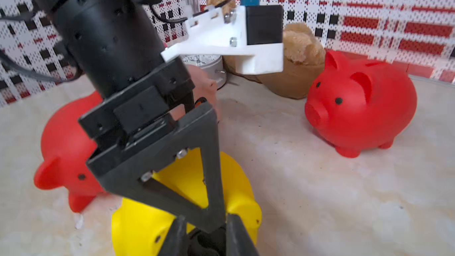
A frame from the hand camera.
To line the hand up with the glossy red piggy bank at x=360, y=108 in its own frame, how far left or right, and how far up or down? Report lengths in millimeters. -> The gripper should go 168 mm right and 21 mm down.
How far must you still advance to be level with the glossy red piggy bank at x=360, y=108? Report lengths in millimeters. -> I'd say 156 mm.
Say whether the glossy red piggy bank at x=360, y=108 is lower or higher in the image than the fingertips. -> In the image, the glossy red piggy bank at x=360, y=108 appears higher than the fingertips.
